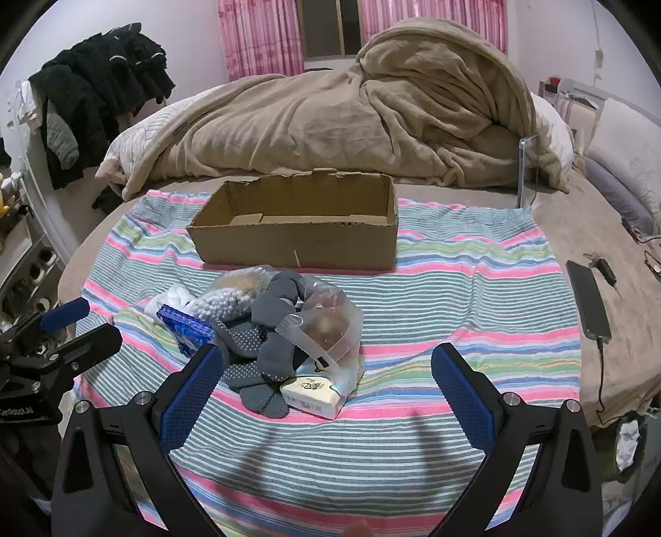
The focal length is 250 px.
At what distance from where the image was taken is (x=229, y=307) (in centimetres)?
21.6

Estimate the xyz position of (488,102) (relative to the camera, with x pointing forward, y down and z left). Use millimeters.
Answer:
(383, -370, -358)

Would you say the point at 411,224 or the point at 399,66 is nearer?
the point at 411,224

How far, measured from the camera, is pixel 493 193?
0.484 meters

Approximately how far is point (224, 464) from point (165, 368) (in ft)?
0.357

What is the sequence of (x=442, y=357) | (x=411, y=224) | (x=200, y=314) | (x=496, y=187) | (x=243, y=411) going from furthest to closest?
(x=496, y=187) → (x=411, y=224) → (x=200, y=314) → (x=243, y=411) → (x=442, y=357)

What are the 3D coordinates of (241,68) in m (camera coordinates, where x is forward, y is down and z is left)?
(2.103, -2.309, 0.969)

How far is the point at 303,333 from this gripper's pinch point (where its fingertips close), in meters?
0.040

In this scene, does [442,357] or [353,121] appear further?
[353,121]

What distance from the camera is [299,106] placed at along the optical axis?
1.639ft

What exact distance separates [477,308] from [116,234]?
1.992 feet

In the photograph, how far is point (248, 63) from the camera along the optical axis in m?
2.055

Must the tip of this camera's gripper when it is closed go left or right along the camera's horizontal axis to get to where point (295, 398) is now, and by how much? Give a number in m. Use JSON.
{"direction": "left", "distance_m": 0.025}

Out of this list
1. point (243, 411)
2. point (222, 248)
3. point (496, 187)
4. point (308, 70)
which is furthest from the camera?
point (308, 70)

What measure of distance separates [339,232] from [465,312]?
0.159 metres

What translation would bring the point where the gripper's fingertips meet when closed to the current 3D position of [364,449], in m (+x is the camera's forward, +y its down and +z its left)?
(0.003, 0.078, -0.023)

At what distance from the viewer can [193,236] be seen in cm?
29.0

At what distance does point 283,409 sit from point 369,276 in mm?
168

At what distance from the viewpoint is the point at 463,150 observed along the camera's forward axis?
1.470ft

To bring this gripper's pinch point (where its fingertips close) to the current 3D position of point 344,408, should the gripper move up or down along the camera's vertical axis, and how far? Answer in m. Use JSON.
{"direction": "down", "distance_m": 0.068}

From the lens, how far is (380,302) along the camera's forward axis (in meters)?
0.257

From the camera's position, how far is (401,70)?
1.362 ft

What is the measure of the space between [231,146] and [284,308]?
0.518 metres

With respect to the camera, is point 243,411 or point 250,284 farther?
point 250,284

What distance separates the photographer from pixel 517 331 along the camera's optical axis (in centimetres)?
22.2

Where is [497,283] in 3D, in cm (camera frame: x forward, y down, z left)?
(26.4, 1.6, -21.2)

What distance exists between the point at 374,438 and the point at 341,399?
43mm
